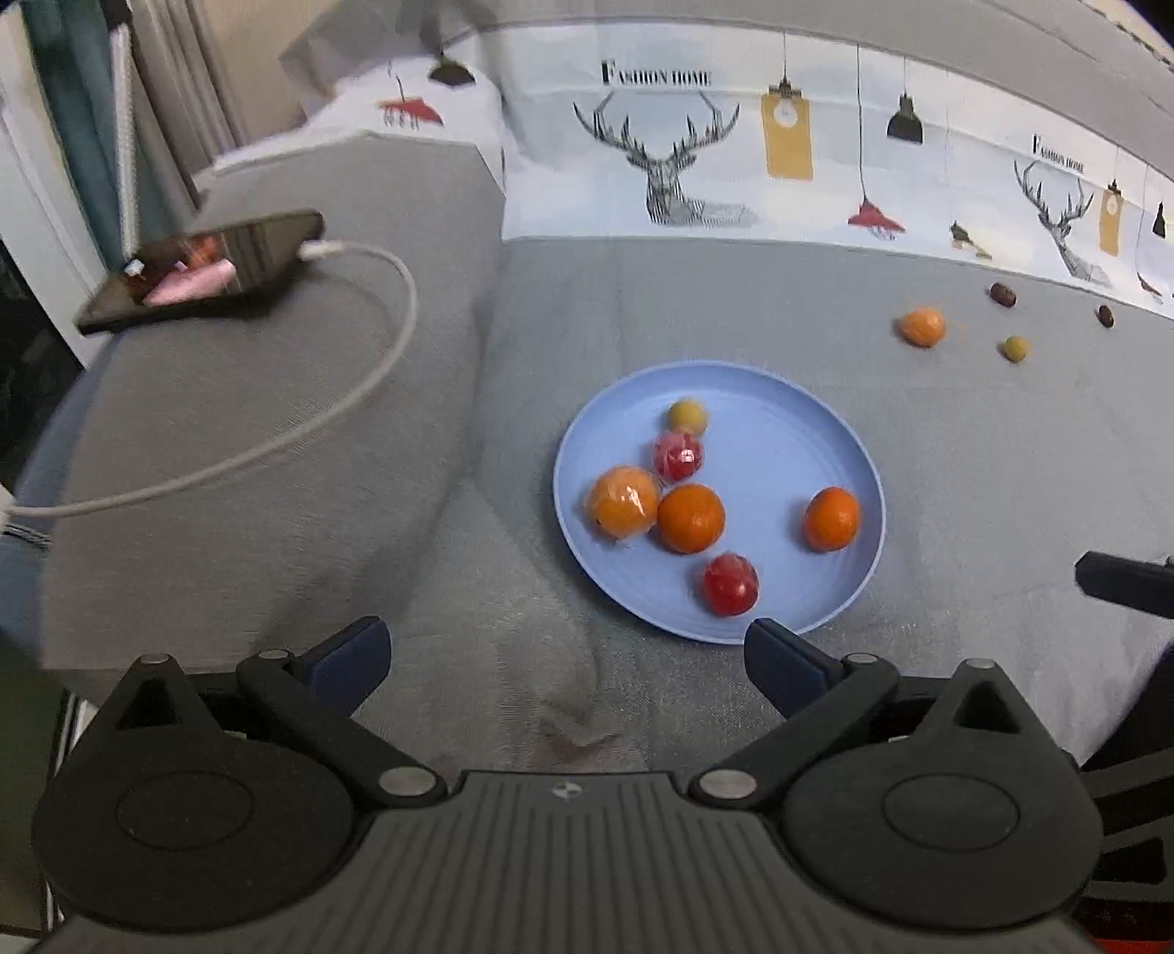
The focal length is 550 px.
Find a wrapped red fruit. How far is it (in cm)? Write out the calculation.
Location: (677, 456)
Endpoints: (651, 457), (703, 457)
Apparent size = 703 − 651 = 52 px
Actual size ≈ 3.1 cm
Depth = focal length × actual size ÷ apparent size = 550 × 3.1 ÷ 52 = 32.8 cm
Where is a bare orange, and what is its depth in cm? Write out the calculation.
Location: (690, 518)
Endpoints: (691, 483), (691, 554)
Apparent size = 554 − 483 = 71 px
Actual size ≈ 3.8 cm
Depth = focal length × actual size ÷ apparent size = 550 × 3.8 ÷ 71 = 29.4 cm
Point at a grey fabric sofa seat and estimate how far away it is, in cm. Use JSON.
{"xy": [991, 478], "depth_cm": 31.7}
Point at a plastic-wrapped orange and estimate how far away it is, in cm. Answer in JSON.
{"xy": [622, 503], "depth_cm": 28.9}
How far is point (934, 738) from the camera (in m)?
0.061
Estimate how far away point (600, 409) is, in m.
0.343
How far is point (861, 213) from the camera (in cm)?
51.9
